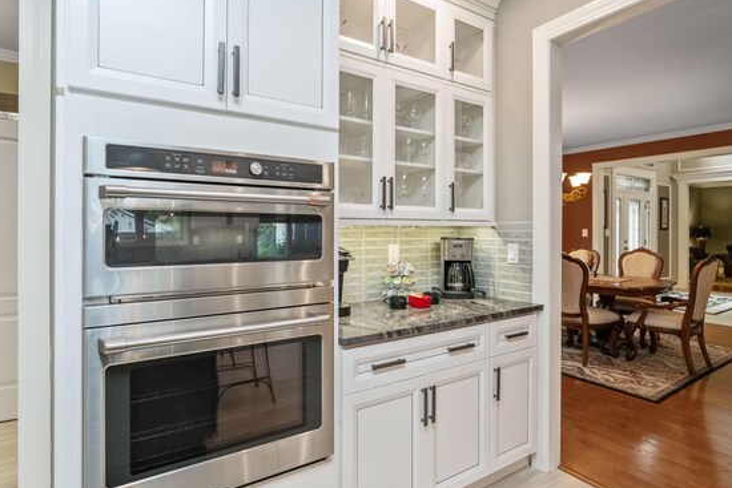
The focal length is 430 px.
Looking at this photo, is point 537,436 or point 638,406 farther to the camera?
point 638,406

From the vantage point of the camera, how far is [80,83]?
1208 mm

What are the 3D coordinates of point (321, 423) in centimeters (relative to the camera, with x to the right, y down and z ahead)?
(-17, 67, 160)

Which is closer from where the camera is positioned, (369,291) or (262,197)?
(262,197)

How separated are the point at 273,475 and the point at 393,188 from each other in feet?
4.60

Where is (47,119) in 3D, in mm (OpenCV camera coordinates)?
(-1026, -402, 1410)

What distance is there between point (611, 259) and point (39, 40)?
27.7ft

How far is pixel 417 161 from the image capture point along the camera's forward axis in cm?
242

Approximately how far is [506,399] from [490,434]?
0.64 ft

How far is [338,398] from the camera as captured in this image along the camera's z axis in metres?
1.65

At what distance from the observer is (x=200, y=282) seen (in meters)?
1.36

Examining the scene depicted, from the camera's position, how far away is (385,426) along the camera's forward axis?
177 cm

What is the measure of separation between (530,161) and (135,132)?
1.99 meters

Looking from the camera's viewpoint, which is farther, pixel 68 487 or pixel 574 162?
pixel 574 162

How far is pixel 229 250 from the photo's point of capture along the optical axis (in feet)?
4.69

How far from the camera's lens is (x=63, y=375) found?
1.18 m

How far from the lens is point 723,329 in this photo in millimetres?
5848

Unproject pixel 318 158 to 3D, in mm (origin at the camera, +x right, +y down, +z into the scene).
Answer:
(-177, -319, 1641)

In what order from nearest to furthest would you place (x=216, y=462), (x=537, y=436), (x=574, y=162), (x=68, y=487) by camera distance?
(x=68, y=487) → (x=216, y=462) → (x=537, y=436) → (x=574, y=162)

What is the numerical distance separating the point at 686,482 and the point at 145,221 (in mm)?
2869

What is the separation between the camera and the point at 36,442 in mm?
1419

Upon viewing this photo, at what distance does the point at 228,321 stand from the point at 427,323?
2.90ft

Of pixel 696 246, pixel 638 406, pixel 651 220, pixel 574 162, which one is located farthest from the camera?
pixel 696 246
